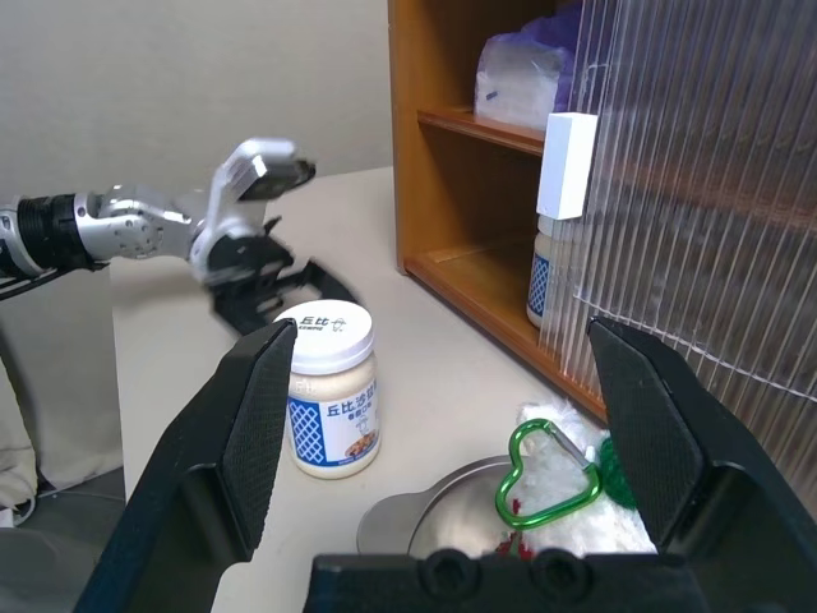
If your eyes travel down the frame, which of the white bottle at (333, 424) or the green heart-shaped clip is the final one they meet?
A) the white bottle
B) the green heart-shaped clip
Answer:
B)
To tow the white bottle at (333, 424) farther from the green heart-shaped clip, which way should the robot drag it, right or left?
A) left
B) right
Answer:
A)
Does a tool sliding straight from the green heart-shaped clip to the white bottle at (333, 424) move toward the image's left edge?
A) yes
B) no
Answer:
A)
